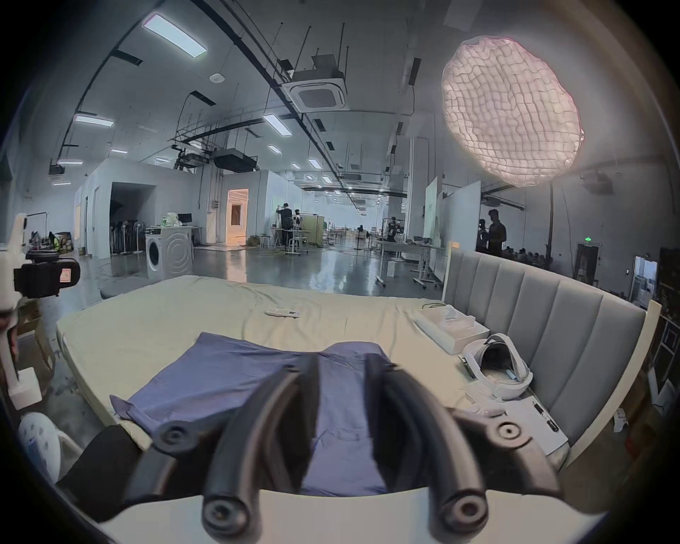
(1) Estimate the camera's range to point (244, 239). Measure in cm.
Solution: Point (244, 239) sits about 734.9 cm away.
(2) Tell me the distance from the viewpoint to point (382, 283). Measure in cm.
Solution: I'd say 342.2 cm.
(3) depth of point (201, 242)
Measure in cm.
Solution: I'd estimate 660.0 cm.
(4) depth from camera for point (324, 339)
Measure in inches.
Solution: I'd say 27.8 in.
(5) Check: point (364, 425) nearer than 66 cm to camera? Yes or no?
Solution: Yes.
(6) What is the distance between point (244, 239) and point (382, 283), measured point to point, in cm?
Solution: 615.1 cm
